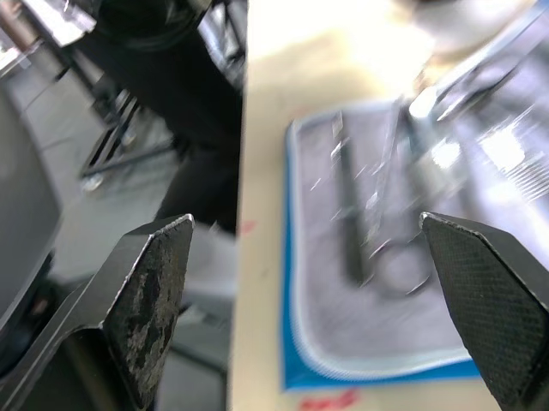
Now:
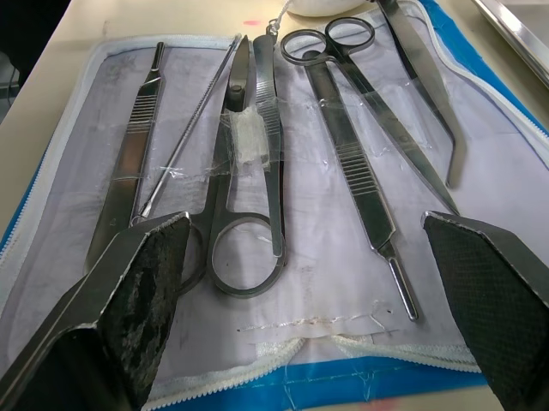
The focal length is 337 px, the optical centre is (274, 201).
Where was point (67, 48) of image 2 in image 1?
[265, 127]
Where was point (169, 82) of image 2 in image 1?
[353, 143]
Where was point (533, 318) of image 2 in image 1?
on the gripper
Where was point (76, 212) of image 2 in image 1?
[326, 242]
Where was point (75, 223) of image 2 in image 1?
[328, 249]
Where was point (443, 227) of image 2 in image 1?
on the gripper
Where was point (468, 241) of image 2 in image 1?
on the gripper
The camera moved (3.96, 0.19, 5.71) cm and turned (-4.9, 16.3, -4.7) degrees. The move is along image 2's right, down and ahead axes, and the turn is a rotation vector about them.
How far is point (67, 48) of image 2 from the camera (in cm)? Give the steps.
Same point in image 1: (265, 127)
Lens distortion: small
Corrected for the turn = (265, 127) rotated by (4.9, -16.3, 4.7) degrees = (172, 87)
Parallax in x = 172 - 67 = 105 px
Pixels from centre = 172 - 274 = -102 px
Depth = (focal length * move right - pixels from centre * move ahead) / parallax = (337 * 3.96 - (-102) * 5.71) / 105 = (1334.52 - (-582.42)) / 105 = 1916.94 / 105 = 18.3 cm
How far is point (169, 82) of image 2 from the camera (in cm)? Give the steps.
Same point in image 1: (353, 143)
Lens distortion: small
Corrected for the turn = (353, 143) rotated by (4.9, -16.3, 4.7) degrees = (262, 117)
Parallax in x = 262 - 169 = 93 px
Pixels from centre = 262 - 274 = -12 px
Depth = (focal length * move right - pixels from centre * move ahead) / parallax = (337 * 3.96 - (-12) * 5.71) / 93 = (1334.52 - (-68.52)) / 93 = 1403.04 / 93 = 15.1 cm
